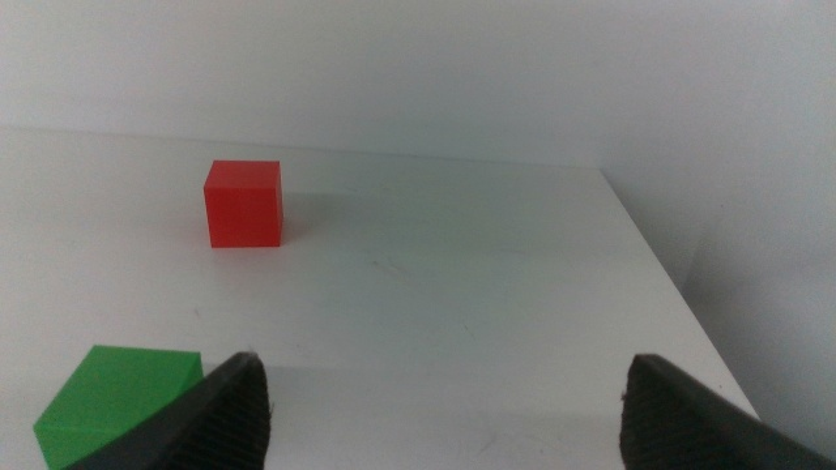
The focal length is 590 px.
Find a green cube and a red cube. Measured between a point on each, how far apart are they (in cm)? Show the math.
Green cube: at (126, 380), depth ≈ 26.7 cm
Red cube: at (242, 188), depth ≈ 42.6 cm
Offset across the image ≈ 9.9 cm
Depth offset = 42.6 − 26.7 = 15.9 cm
Straight-line distance = √(offset across the image² + depth offset²) = √(9.9² + 15.9²) = 18.7 cm
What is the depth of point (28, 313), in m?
0.364
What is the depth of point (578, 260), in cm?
48.9
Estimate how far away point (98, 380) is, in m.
0.266
